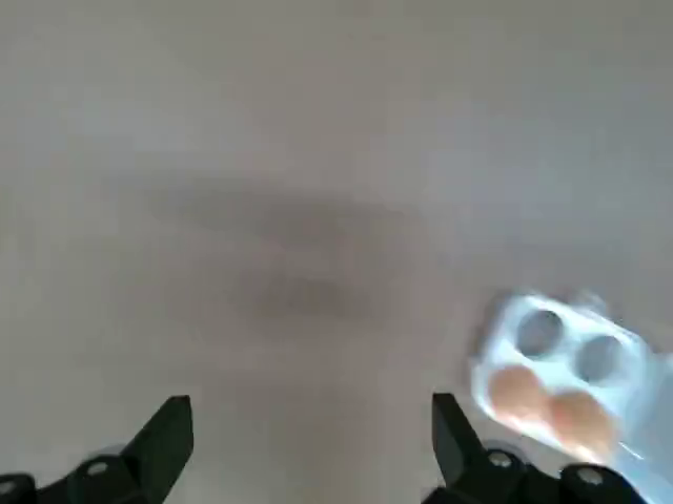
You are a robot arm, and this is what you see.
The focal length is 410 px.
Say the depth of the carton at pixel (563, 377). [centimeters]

30.9 cm

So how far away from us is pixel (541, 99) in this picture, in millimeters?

319 mm

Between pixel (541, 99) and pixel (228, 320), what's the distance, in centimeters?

32.9 cm

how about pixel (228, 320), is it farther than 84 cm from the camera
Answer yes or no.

no

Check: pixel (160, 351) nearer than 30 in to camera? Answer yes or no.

yes

